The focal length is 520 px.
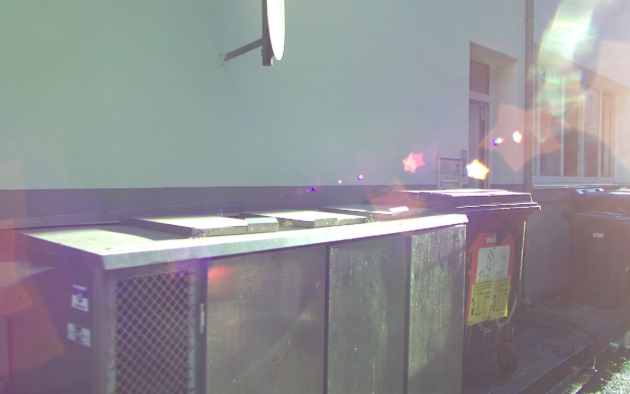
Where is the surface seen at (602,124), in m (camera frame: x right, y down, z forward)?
(4.74, -1.17, 9.30)

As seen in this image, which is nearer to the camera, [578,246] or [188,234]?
[188,234]

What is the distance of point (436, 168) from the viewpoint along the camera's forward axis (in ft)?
15.7

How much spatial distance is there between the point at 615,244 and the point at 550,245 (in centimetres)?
68

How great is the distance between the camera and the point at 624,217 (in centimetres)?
630

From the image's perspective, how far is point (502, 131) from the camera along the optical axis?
6.25 meters

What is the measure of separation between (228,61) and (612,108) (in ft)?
30.1

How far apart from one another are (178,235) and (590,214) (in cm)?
549

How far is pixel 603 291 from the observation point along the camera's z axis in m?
6.44

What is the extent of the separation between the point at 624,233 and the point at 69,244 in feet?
20.0

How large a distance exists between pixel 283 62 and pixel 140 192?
129 centimetres

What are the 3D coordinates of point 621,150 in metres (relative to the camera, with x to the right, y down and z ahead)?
(5.42, -0.79, 10.02)

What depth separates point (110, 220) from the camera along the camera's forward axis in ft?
7.54

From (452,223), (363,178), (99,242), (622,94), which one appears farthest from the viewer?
(622,94)

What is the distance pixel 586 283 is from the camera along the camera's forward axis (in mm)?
6599

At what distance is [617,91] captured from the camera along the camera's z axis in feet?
32.9

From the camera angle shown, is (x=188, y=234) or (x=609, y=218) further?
(x=609, y=218)

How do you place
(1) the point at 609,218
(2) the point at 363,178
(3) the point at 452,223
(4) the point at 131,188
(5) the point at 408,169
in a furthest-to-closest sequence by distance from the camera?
(1) the point at 609,218
(5) the point at 408,169
(2) the point at 363,178
(3) the point at 452,223
(4) the point at 131,188

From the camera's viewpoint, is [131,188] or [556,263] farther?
[556,263]

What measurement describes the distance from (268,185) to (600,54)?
6955mm

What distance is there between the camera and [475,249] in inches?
139

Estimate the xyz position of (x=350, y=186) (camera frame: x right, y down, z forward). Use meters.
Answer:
(0.24, -0.07, 3.85)

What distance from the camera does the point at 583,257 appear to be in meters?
6.70
